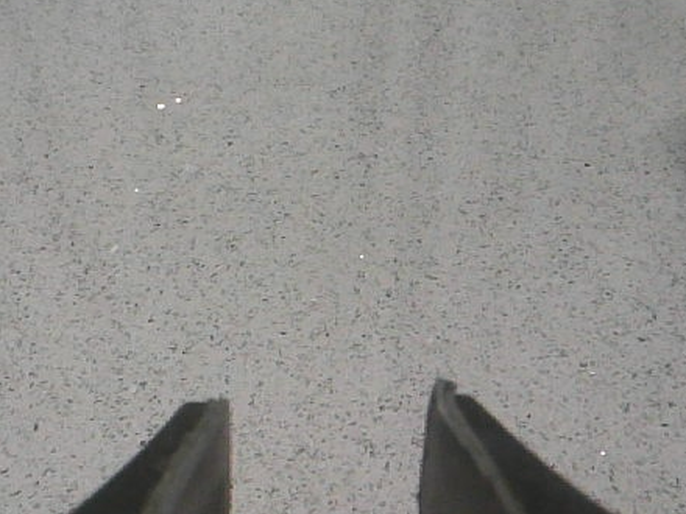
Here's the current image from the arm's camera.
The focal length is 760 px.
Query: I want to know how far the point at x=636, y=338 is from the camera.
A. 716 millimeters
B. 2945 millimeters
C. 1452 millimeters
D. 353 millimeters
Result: D. 353 millimeters
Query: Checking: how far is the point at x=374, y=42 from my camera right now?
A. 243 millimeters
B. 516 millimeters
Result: B. 516 millimeters
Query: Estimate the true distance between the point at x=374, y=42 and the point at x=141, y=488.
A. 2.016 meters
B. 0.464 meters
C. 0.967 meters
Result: B. 0.464 meters
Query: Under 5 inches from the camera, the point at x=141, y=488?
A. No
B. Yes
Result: B. Yes
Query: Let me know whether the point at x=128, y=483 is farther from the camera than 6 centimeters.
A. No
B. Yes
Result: B. Yes
